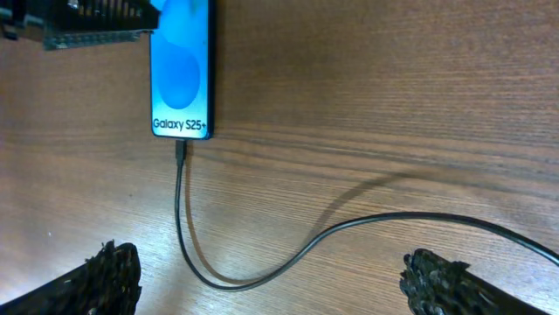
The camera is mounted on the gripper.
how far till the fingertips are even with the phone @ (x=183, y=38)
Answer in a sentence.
The axial distance from the jaws to the phone @ (x=183, y=38) is 20.1 cm.
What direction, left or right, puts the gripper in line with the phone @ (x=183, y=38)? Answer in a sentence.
In the photo, the phone @ (x=183, y=38) is found to the left of the gripper.
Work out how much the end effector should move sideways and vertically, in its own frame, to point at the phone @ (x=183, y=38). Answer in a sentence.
To center the phone @ (x=183, y=38) on the tool axis, the gripper moves 8.5 cm left and 6.2 cm up.
